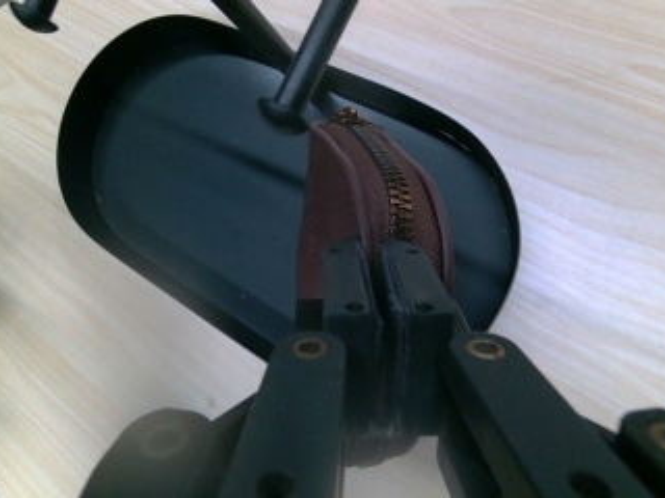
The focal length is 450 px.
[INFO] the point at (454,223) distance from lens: 0.236 metres
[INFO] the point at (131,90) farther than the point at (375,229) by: 0.183 metres
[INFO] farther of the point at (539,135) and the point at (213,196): the point at (213,196)
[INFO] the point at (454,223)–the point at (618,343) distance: 0.094 metres
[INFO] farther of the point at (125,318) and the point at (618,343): the point at (125,318)
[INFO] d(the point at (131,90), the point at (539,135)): 0.268 metres
